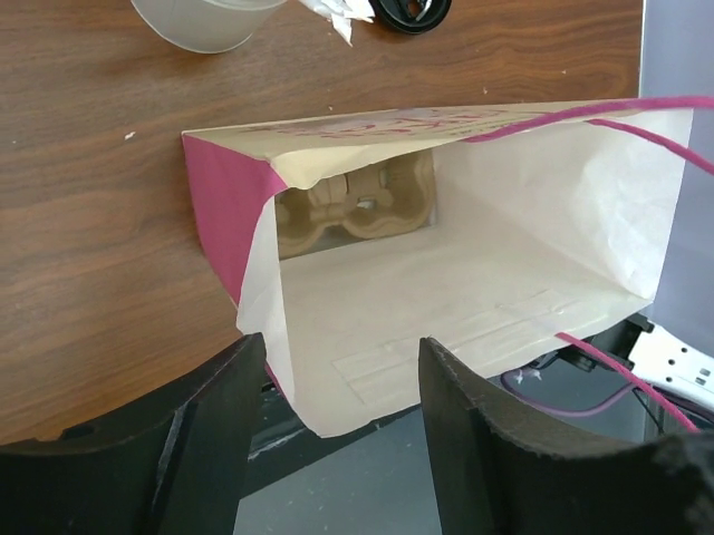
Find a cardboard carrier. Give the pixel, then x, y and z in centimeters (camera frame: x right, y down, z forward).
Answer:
(355, 205), at (-0.8, -6.2, 40.9)

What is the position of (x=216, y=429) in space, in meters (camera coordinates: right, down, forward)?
(-0.033, 0.035, 0.096)

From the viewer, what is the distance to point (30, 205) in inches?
12.57

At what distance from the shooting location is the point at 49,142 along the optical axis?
315 millimetres

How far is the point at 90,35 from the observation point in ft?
1.020

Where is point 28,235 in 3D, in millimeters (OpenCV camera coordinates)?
(-252, -27, 323)

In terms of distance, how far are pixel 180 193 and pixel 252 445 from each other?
26.5 cm

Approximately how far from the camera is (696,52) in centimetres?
59.1

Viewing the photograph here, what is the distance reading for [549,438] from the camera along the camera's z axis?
65 millimetres

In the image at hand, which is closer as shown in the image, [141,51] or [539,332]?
[539,332]

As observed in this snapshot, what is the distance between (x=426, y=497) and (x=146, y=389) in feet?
1.335

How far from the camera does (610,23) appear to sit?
21.60 inches

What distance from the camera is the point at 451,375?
4.06 inches

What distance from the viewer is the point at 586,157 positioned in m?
0.256

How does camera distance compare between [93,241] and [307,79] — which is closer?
[93,241]

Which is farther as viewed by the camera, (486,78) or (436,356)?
(486,78)

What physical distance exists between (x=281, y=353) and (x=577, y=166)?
8.29 inches

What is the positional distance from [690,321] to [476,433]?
82.8 centimetres
